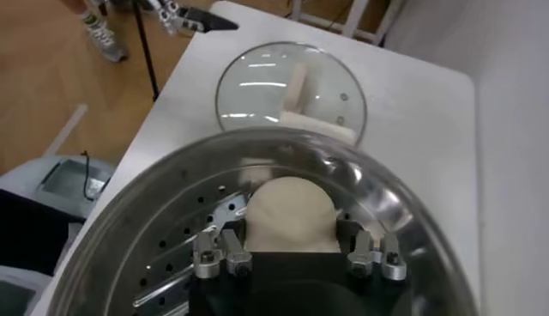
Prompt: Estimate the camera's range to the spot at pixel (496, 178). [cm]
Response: about 47.2 centimeters

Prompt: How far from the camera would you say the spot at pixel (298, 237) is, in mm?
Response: about 217 millimeters

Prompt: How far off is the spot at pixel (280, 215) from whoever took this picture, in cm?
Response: about 22.5 centimeters

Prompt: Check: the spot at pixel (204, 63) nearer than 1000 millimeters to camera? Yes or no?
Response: yes

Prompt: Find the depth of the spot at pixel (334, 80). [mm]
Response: about 551 millimeters

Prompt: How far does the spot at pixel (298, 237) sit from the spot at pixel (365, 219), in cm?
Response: about 10.5 centimeters

